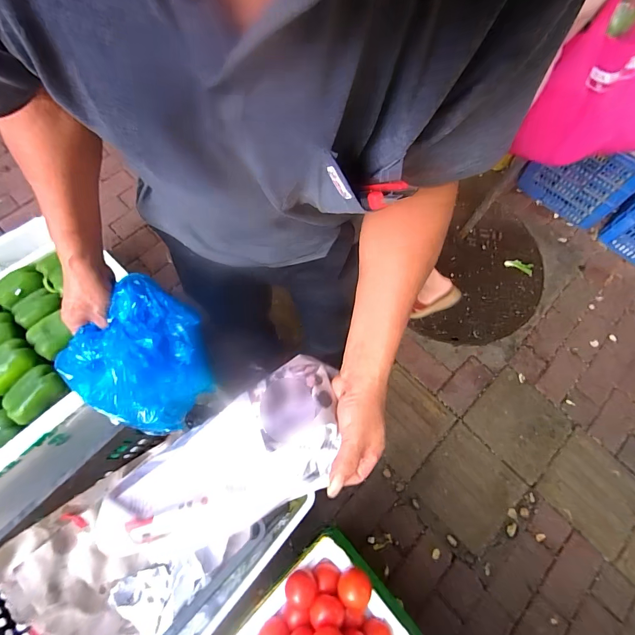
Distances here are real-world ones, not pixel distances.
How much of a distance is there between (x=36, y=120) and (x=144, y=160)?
0.217 meters

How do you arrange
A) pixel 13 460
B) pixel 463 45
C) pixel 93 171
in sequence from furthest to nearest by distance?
pixel 13 460 → pixel 93 171 → pixel 463 45

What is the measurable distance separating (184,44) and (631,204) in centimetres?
184.8

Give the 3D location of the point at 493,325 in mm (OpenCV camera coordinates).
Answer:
(706, 32, 1394)

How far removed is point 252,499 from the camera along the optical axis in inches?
15.14

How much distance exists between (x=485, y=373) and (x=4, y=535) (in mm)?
1372

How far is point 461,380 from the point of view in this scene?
4.231 feet

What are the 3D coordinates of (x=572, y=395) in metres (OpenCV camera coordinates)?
(0.925, 0.280, 1.266)

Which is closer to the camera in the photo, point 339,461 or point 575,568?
point 339,461

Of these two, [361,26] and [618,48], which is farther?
[618,48]

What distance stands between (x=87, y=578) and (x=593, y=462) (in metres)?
1.479

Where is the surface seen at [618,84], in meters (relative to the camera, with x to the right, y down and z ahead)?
(0.633, -0.490, 0.711)

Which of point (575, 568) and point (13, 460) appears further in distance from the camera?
point (575, 568)

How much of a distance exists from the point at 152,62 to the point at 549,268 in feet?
5.631

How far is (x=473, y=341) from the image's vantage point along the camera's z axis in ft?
4.497

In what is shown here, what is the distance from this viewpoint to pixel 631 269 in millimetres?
1485

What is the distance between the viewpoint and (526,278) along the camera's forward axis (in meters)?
1.485

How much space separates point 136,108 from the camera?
21.7 centimetres

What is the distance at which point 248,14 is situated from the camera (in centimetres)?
16.4

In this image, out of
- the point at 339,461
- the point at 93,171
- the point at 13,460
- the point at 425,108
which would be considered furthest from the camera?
the point at 13,460

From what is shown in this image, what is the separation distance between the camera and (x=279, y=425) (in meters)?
0.398

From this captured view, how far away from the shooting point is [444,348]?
133.4cm

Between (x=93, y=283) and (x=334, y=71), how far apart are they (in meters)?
0.442
